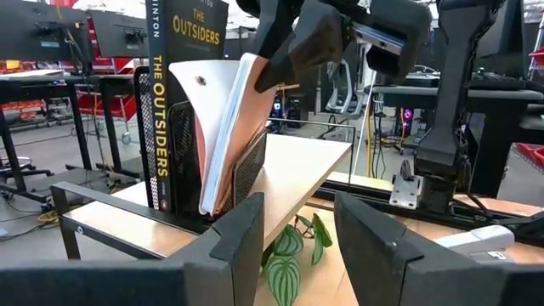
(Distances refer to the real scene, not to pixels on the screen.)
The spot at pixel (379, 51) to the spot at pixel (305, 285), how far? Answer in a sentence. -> The real-world distance between the spot at pixel (379, 51) and the spot at pixel (305, 285) is approximately 305 mm.
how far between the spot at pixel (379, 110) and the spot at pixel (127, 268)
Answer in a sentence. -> The estimated distance from the spot at pixel (127, 268) to the spot at pixel (379, 110) is 1110 mm.
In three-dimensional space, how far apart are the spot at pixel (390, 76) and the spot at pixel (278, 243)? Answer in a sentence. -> In the real scene, the spot at pixel (390, 76) and the spot at pixel (278, 243) are separated by 219 mm, point to point.
